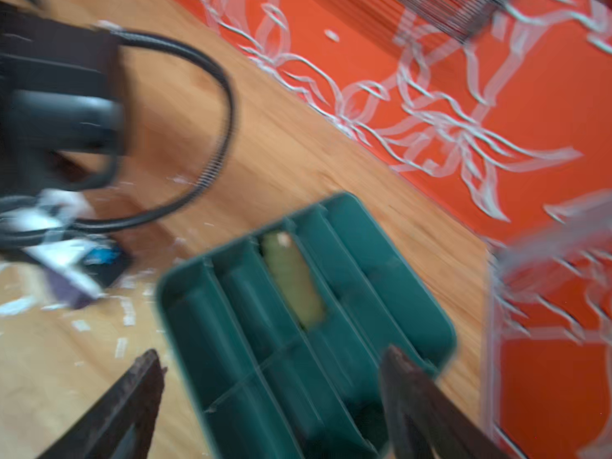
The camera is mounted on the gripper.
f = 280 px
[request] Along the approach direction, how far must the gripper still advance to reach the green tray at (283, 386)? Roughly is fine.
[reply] 14 cm.
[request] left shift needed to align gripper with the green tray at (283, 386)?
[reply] No.
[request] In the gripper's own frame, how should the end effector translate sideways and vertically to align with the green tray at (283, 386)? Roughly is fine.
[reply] Right: 2 cm and down: 24 cm.
